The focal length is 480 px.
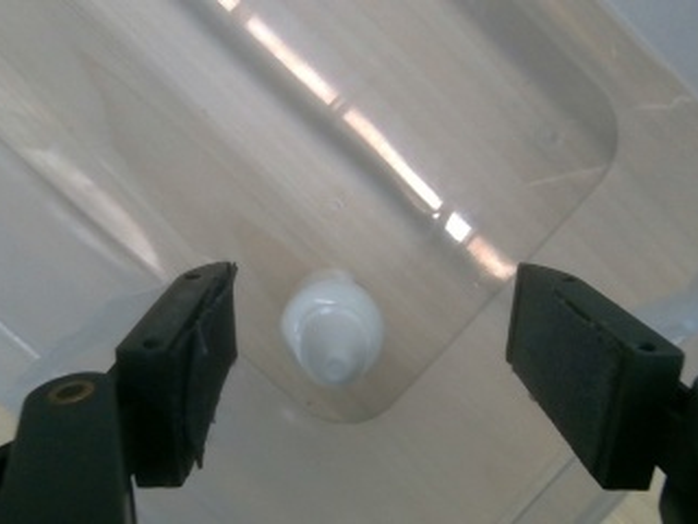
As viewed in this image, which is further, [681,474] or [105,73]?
[105,73]

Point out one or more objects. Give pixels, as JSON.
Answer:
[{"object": "clear bin", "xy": [31, 140]}, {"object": "white bottle", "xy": [332, 328]}]

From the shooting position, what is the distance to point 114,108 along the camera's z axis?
17.7 cm

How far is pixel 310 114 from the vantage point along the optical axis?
7.20 inches

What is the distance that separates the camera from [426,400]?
0.20m

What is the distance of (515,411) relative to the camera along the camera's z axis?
0.20 m

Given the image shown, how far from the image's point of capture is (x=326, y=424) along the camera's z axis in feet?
0.64

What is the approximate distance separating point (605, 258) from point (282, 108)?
0.14 m

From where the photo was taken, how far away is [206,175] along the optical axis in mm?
182

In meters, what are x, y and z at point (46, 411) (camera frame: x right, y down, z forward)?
(-0.039, 0.019, 0.059)

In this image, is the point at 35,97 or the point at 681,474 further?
the point at 35,97

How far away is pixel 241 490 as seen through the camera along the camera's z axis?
194 mm

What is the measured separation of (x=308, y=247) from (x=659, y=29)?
6.43 inches

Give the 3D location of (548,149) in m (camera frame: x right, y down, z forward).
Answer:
(0.079, -0.045, 0.192)

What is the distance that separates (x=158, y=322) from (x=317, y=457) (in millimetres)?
140

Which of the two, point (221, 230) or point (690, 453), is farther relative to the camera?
point (221, 230)

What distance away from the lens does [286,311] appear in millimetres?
183

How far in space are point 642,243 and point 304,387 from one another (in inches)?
5.92
